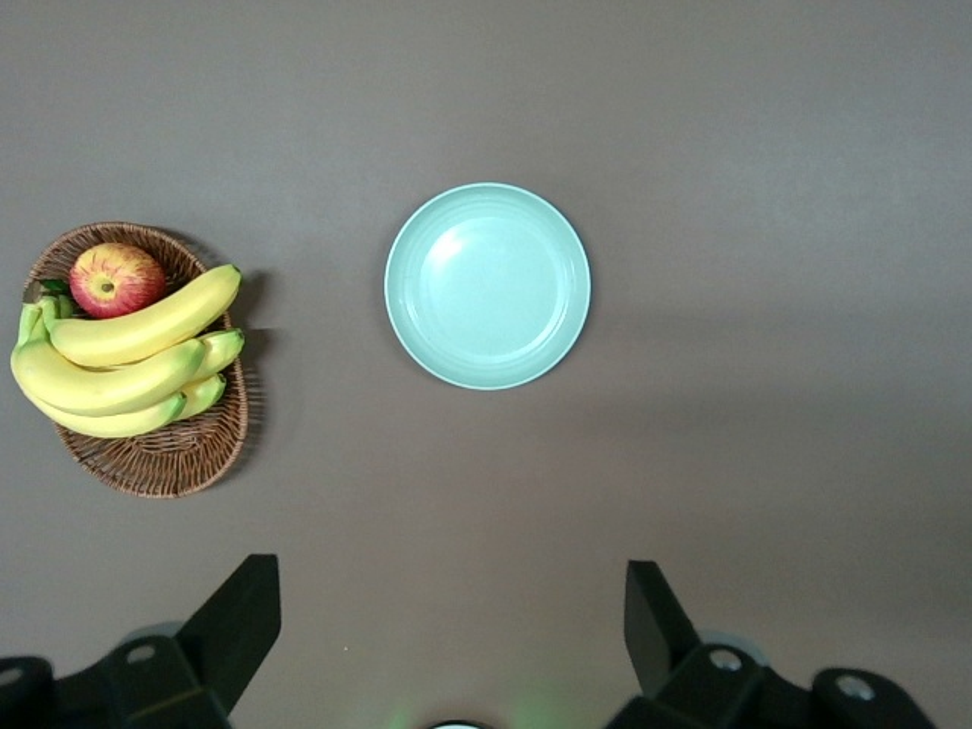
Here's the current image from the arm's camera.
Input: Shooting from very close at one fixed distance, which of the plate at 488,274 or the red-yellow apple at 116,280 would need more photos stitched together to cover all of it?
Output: The plate.
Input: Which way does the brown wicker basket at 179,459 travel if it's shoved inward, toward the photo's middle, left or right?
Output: Right.
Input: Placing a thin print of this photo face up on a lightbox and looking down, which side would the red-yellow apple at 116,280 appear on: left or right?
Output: Left.
